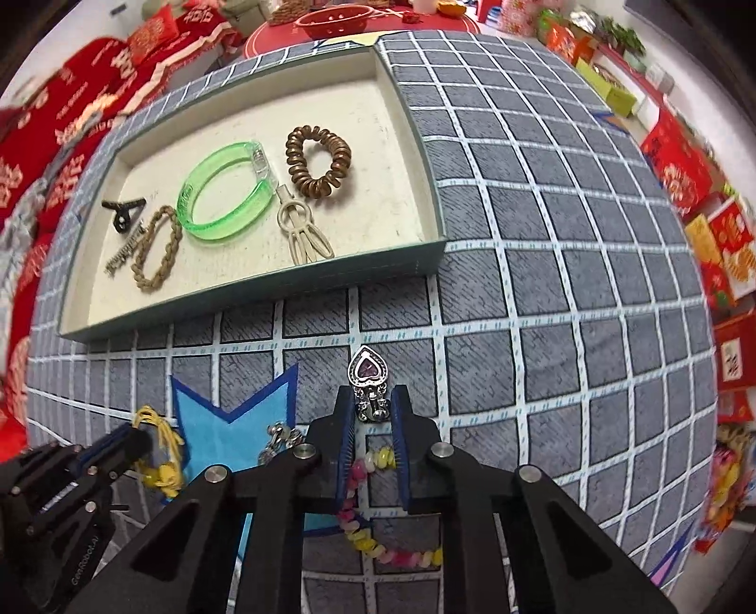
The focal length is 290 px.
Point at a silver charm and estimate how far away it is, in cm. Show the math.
Location: (368, 370)
Edge pixels: (366, 346), (370, 422)
Size in the image = √((370 − 366)² + (422 − 346)²) = 76 px
True size ≈ 3.5 cm
Depth = focal length × true size / size in the image = 290 × 3.5 / 76 = 13.4 cm
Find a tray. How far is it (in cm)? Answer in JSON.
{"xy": [382, 222], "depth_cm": 15.1}
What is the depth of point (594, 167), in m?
0.15
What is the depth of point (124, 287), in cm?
16.4
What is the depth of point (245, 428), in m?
0.13
